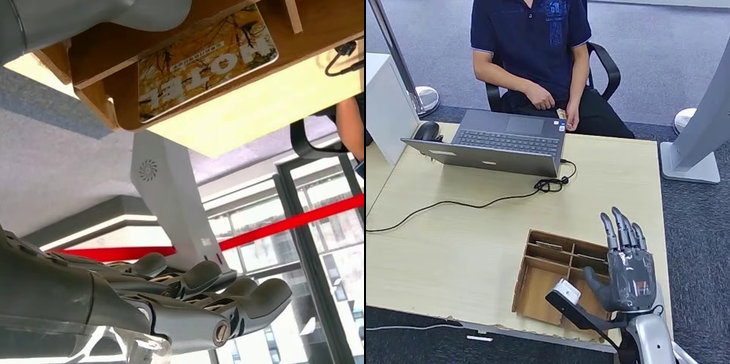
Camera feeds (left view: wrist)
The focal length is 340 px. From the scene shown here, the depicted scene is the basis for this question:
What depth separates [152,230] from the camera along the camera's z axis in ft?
11.530

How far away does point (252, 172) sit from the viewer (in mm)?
3905

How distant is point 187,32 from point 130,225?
11.496ft

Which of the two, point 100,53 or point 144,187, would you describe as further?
point 144,187

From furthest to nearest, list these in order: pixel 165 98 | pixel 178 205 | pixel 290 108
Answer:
pixel 178 205, pixel 290 108, pixel 165 98

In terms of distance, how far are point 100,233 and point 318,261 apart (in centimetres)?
226.5

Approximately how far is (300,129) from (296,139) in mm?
36

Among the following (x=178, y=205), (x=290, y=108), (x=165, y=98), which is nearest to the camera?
(x=165, y=98)

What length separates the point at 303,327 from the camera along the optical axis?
10.836ft

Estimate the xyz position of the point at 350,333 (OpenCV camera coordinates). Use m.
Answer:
(1.631, 1.476, 3.180)

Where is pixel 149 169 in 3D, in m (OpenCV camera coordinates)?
(-0.143, -0.056, 1.542)

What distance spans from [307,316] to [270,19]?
144.47 inches

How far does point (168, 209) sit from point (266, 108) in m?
0.943

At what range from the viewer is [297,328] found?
10.889 feet

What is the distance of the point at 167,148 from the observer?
1538 mm

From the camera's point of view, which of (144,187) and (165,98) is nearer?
(165,98)

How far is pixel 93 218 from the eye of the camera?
357.8cm

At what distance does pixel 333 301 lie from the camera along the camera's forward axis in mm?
3259

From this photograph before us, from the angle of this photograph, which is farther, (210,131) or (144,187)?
(144,187)

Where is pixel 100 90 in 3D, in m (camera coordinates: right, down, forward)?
(-0.042, -0.048, 0.181)

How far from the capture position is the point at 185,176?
1569 mm

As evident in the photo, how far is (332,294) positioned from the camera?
10.747 feet

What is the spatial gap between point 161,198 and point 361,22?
134.8 centimetres
